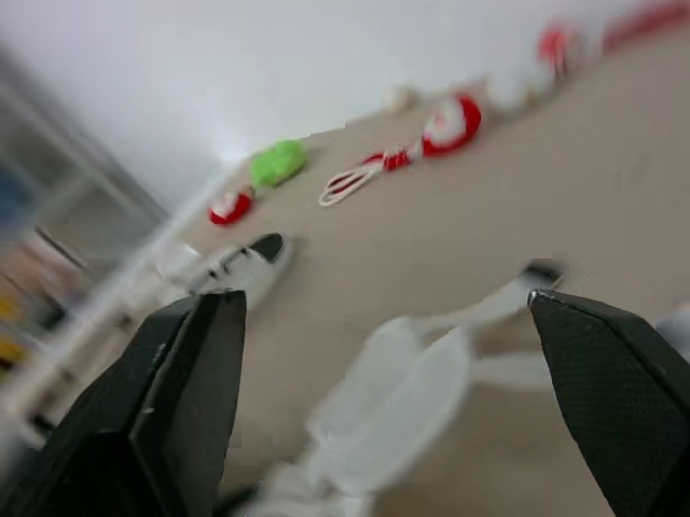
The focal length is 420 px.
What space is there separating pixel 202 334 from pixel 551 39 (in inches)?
21.25

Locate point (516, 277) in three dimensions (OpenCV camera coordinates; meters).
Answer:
(0.111, 0.010, 0.273)

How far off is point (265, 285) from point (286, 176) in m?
0.321

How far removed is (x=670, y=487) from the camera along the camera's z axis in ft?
0.199

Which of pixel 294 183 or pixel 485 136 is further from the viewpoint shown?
pixel 294 183

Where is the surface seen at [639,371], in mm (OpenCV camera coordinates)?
(46, 17, 65)

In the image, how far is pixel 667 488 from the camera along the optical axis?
6.1cm

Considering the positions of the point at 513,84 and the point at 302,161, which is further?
the point at 302,161

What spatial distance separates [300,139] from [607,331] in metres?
0.826

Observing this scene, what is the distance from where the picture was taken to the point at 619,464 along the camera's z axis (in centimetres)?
7.0

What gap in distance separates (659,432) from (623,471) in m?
0.012

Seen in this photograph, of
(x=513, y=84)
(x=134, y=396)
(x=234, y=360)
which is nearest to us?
(x=134, y=396)

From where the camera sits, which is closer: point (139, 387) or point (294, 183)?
point (139, 387)

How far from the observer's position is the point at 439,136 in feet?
1.508

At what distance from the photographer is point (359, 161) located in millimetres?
643

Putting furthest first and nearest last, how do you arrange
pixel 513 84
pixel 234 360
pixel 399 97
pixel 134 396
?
pixel 399 97, pixel 513 84, pixel 234 360, pixel 134 396

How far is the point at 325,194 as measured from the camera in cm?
60.7

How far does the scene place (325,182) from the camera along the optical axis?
0.658 metres

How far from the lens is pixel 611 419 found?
7.2cm

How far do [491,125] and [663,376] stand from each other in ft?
1.505

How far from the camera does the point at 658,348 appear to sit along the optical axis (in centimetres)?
6.9

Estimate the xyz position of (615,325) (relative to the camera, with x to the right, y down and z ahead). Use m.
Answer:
(0.047, 0.011, 0.074)

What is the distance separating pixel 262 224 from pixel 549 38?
469 mm
